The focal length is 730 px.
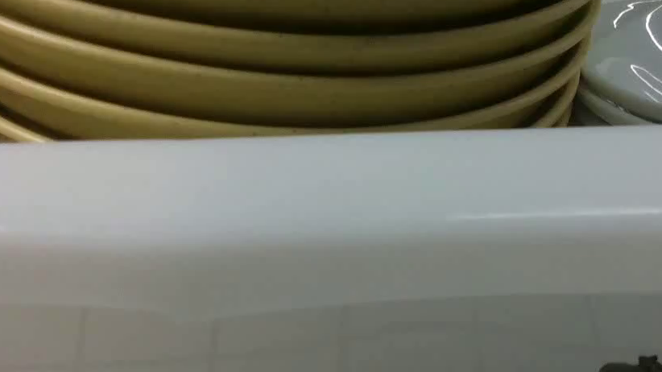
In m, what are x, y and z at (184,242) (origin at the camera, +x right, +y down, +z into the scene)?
(-0.027, 0.011, 0.139)

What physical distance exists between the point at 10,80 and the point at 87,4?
0.034m

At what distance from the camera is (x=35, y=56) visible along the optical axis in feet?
0.700

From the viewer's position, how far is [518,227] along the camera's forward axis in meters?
0.134

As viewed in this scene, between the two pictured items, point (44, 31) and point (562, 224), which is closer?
point (562, 224)

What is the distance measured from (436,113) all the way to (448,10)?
1.25 inches

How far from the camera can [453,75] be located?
0.211 meters

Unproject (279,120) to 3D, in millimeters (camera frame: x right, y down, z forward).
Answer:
(-15, -19, 214)

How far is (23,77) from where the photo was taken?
0.219 metres

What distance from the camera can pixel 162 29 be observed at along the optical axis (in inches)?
7.96

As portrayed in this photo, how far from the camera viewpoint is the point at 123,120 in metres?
0.211

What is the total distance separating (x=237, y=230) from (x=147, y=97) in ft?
0.287

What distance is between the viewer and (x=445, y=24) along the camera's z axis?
20.5cm

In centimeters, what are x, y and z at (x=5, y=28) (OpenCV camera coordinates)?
(-8.9, -4.3, 21.2)

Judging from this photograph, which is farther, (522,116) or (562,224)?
(522,116)

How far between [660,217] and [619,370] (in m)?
0.038

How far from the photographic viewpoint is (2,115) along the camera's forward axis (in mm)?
230

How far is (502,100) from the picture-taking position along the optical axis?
0.228 metres

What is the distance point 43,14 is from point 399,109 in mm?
101
